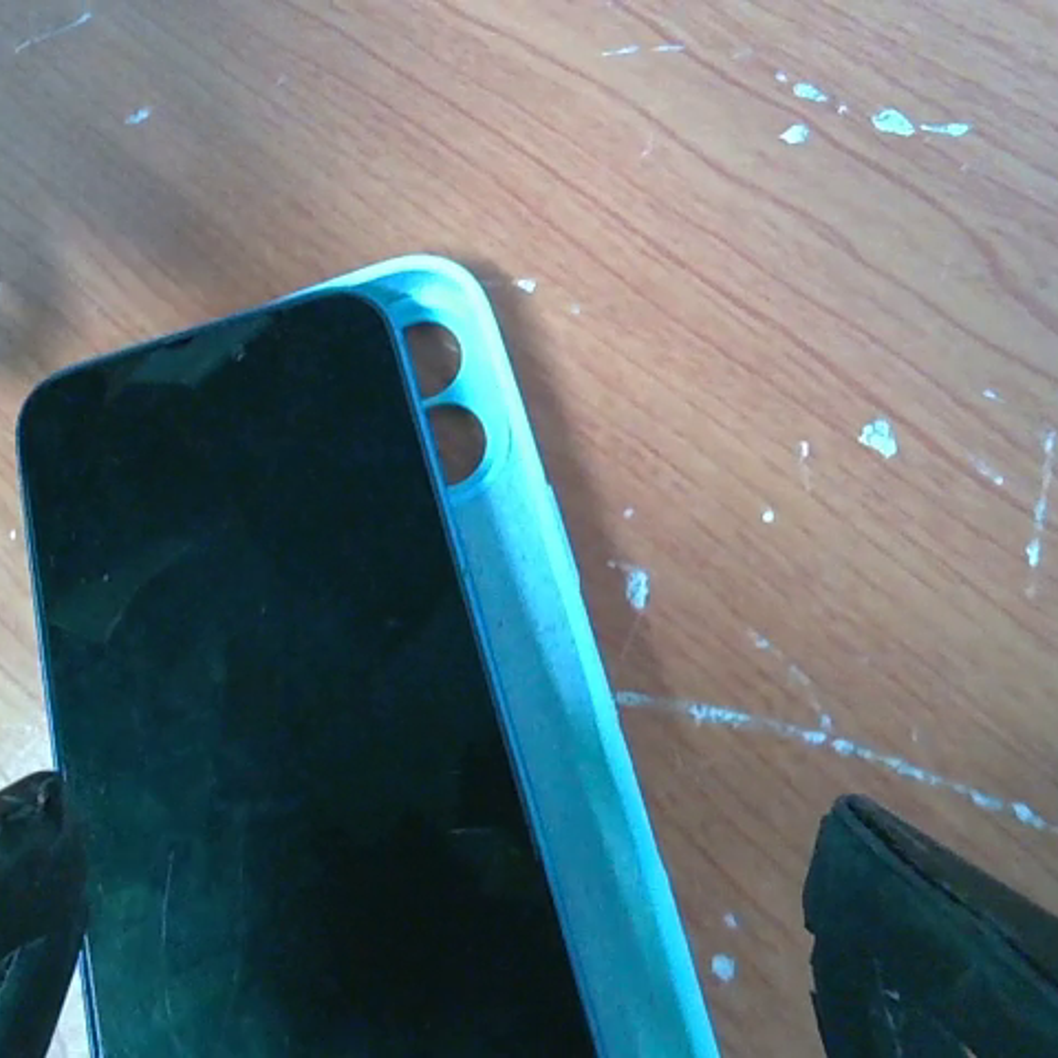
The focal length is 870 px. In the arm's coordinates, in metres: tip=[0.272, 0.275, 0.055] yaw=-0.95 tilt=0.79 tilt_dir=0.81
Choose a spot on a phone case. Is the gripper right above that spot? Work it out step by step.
Phone case: pixel (574, 765)
Spot straight below the gripper: (494, 808)
Gap right in the picture ≈ 0.012 m
Gap up in the picture ≈ 0.006 m
Picture right, in the arm's axes = (cos(yaw), sin(yaw)) = (cos(-0.95), sin(-0.95)) = (0.582, -0.813)
Picture up, in the arm's axes = (-sin(yaw), cos(yaw)) = (0.813, 0.582)
Move = gap right · picture right + gap up · picture up = 0.012 · (0.582, -0.813) + 0.006 · (0.813, 0.582) = (0.012, -0.006) m
Goal = tip + move = (0.272, 0.275) + (0.012, -0.006) = (0.284, 0.269) m
Length of the move = √(0.012² + (-0.006)²) = 0.013 m
Lined up (within 0.02 m)? 0.013 < 0.02, so yes
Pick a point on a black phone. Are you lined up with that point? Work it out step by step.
Black phone: pixel (318, 880)
Spot straight below the gripper: (494, 808)
Gap right in the picture ≈ -0.026 m
Gap up in the picture ≈ -0.010 m
Picture right, in the arm's axes = (cos(yaw), sin(yaw)) = (cos(-0.95), sin(-0.95)) = (0.582, -0.813)
Picture up, in the arm's axes = (-sin(yaw), cos(yaw)) = (0.813, 0.582)
Move = gap right · picture right + gap up · picture up = -0.026 · (0.582, -0.813) + (-0.010) · (0.813, 0.582) = (-0.023, 0.015) m
Goal = tip + move = (0.272, 0.275) + (-0.023, 0.015) = (0.249, 0.290) m
Length of the move = √((-0.023)² + 0.015²) = 0.027 m
Lined up (within 0.02 m)? 0.027 ≥ 0.02, so no
